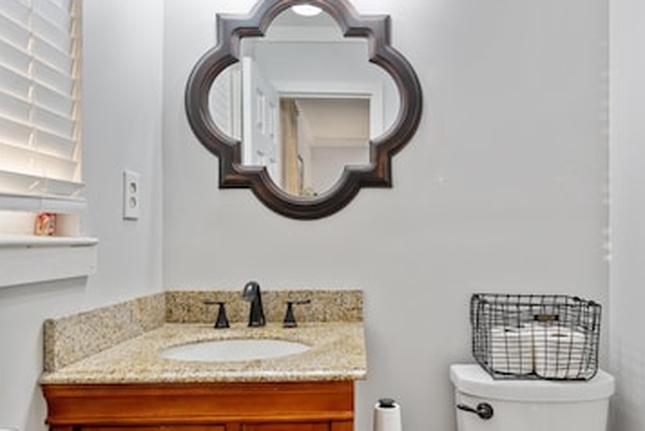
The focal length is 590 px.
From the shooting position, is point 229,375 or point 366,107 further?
point 366,107

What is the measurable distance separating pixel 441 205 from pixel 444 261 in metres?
0.18

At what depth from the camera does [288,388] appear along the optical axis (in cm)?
116

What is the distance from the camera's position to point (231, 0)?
189 centimetres

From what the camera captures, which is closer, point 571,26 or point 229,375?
point 229,375

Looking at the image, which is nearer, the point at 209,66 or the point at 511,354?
the point at 511,354

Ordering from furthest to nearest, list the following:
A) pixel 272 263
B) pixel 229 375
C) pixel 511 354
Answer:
pixel 272 263, pixel 511 354, pixel 229 375

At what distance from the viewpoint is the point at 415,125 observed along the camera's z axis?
71.4 inches

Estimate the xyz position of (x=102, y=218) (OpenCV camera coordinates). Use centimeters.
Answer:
(-53, 1, 148)

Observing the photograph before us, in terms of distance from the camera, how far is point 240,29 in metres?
1.86

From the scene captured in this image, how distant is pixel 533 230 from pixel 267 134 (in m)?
0.89

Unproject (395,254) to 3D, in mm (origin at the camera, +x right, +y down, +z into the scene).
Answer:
(233, 123, 1815)

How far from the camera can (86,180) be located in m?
1.40

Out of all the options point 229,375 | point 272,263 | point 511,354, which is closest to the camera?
point 229,375

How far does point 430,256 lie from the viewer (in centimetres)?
181

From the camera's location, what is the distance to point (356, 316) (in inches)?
70.8

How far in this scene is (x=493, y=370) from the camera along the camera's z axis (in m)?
1.59

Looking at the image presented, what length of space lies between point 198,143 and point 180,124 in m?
0.08

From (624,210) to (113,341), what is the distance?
4.76 feet

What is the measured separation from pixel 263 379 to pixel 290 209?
0.76m

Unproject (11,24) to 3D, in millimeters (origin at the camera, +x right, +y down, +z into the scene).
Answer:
(-552, -341, 1131)

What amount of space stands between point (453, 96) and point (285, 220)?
650 millimetres

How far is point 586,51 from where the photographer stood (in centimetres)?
179
